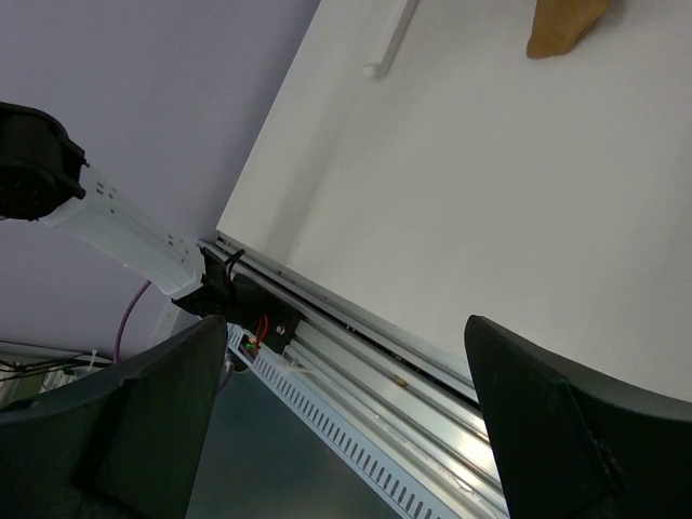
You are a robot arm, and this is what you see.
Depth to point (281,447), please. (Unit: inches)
22 in or so.
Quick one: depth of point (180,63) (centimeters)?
I'd estimate 78 cm.
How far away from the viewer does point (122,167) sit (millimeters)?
It's 768 mm away.
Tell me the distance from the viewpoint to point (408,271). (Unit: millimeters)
It's about 516 mm away.
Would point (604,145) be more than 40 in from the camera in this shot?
No
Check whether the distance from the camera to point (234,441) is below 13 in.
No
